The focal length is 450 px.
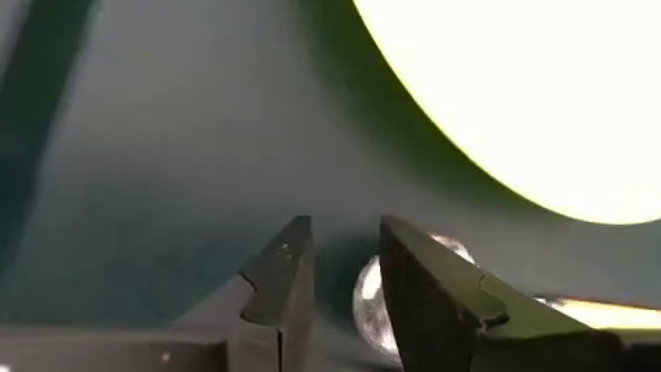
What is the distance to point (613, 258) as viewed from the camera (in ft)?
0.731

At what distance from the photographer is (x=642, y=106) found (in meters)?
0.212

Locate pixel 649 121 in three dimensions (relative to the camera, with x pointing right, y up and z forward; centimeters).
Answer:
(14.7, 3.0, 21.0)

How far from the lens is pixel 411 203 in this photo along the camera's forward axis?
0.174 metres

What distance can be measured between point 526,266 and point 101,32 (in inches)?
7.38

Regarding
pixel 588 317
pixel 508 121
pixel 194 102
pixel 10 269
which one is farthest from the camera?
pixel 588 317

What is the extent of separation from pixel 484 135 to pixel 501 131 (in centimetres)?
1.3

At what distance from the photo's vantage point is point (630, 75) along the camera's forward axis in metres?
0.214

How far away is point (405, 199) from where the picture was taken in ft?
0.565

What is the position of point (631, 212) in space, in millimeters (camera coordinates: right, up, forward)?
(122, -11, 188)

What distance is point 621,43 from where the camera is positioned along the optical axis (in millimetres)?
216

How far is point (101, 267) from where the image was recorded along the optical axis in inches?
4.92

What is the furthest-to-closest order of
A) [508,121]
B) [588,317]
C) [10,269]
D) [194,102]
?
[588,317] > [508,121] > [194,102] > [10,269]

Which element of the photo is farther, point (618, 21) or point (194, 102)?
point (618, 21)

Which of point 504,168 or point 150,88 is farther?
point 504,168

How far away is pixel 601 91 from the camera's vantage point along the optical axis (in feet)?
0.674

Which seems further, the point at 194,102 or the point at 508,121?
the point at 508,121

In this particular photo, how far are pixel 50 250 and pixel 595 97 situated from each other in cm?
22.1

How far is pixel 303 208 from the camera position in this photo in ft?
0.505

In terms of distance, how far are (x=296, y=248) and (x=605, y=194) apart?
154mm

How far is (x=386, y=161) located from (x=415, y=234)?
0.250ft

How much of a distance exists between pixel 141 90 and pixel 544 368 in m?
0.126

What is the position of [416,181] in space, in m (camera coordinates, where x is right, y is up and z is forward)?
(0.033, 0.002, 0.175)
